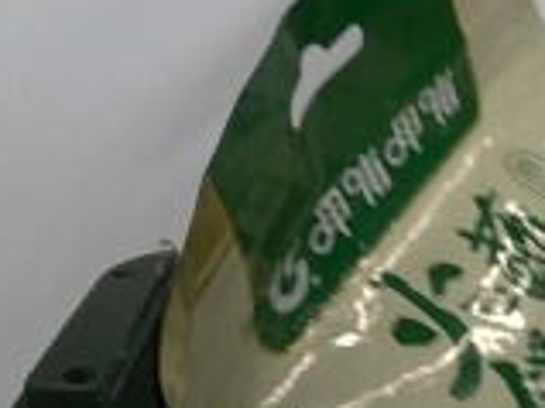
Estimate how far from the lens the green-topped pouch seen at <461, 368> is. In cm, please. 13.4 centimetres
What's the camera depth reading for pixel <275, 238>, in cm? 11.9 centimetres
is pixel <42, 385> nearer to camera compared to pixel <371, 327>
Reply YES or NO. YES
Going by depth from the camera, is pixel <22, 169> the nearer one relative to pixel <286, 358>? Reply YES or NO. NO
Taking depth into account, what's the distance between pixel <371, 327> and the green-topped pouch seen at <461, 368>, in cm? 1.8 centimetres
